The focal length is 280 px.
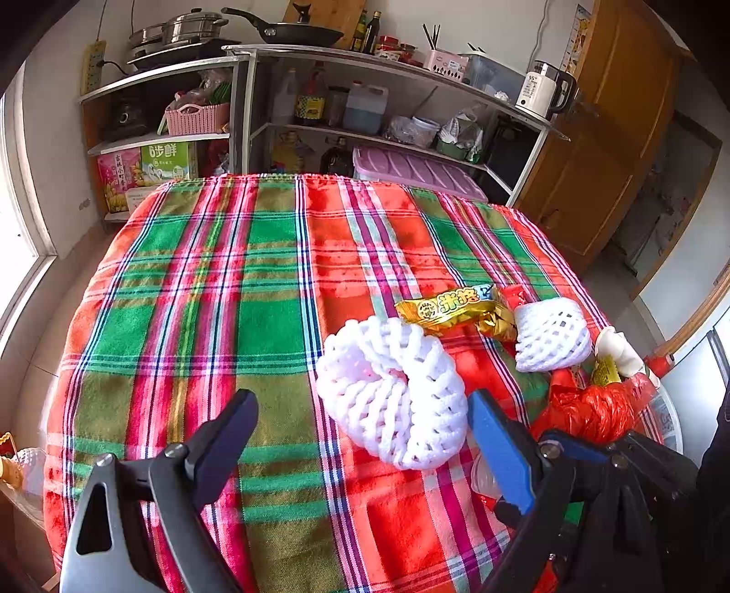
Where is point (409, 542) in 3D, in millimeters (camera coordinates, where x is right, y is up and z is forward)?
(24, -114, 105)

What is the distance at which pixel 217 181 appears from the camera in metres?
0.265

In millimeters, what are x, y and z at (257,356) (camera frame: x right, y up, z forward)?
(-61, -25, 156)

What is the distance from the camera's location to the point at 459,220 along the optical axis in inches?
12.97

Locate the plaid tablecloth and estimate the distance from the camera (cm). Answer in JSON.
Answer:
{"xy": [205, 283], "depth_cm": 18.1}

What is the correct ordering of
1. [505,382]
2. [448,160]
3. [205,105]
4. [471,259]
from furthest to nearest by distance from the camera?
1. [448,160]
2. [205,105]
3. [471,259]
4. [505,382]

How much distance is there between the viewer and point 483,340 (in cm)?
20.3

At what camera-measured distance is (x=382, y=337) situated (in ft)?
0.400

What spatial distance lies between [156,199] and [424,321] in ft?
0.982

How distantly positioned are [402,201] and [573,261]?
61.21 inches

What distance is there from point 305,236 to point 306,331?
0.101 metres

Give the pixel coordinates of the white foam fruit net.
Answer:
[393,392]

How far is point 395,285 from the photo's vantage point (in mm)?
218

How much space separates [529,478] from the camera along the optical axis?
58 millimetres

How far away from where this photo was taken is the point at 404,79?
894 mm

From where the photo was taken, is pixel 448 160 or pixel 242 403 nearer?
pixel 242 403

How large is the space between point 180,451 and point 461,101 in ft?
4.755

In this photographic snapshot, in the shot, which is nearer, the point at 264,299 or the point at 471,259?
the point at 264,299

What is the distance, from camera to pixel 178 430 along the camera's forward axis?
11.4cm
